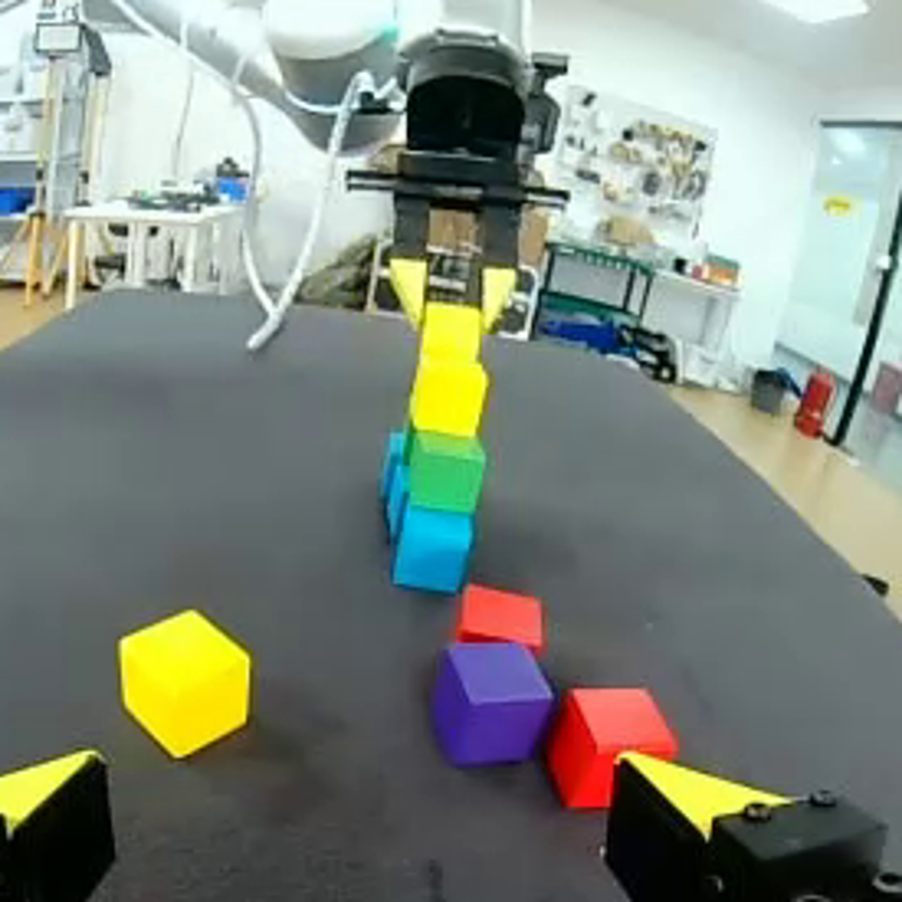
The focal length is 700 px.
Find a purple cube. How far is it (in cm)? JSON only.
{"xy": [490, 706], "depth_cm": 21.0}
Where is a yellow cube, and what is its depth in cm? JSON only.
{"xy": [185, 674], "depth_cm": 19.7}
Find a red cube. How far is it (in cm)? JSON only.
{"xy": [608, 723], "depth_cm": 20.7}
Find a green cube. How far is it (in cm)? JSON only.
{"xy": [447, 464], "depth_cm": 30.7}
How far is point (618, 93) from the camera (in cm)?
393.0
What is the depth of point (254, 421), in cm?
46.5
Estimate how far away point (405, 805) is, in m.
0.20
